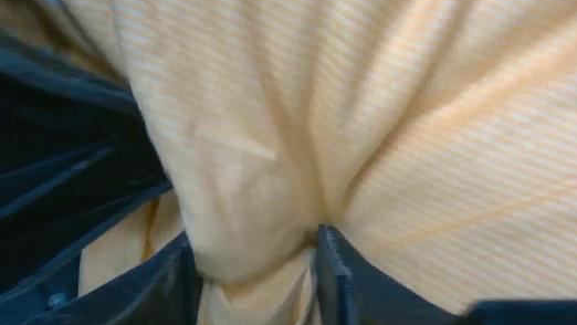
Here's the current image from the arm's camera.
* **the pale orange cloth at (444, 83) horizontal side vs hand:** right
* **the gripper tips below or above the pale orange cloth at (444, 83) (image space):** below
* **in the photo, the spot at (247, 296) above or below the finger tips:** below
